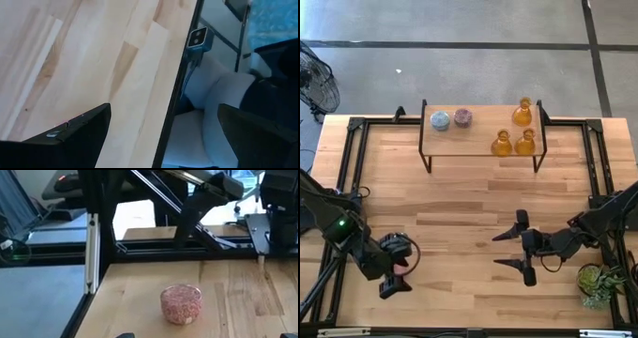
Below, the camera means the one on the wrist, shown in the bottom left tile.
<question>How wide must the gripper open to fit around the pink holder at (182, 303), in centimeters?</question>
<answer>6.0 cm</answer>
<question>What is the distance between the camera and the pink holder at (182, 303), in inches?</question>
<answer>17.4 in</answer>
